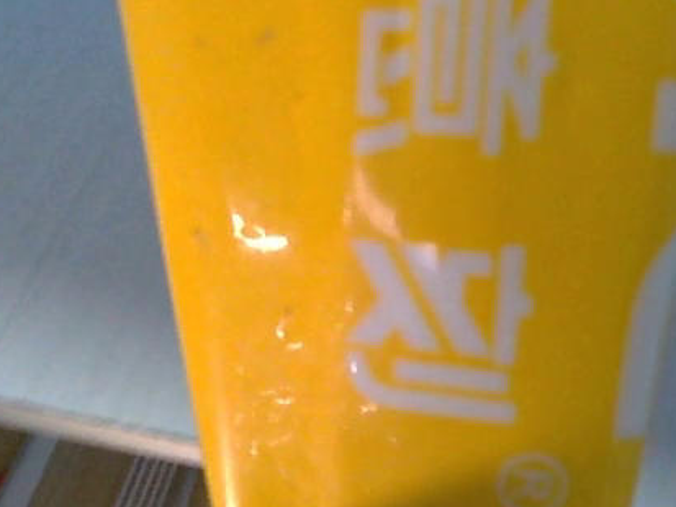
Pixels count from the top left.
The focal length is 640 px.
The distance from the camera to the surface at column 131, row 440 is 15 cm.
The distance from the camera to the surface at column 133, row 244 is 18 cm.
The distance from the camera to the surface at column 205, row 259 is 5 cm.
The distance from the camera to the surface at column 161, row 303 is 17 cm.
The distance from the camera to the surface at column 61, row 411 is 15 cm.
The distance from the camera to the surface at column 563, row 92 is 4 cm.
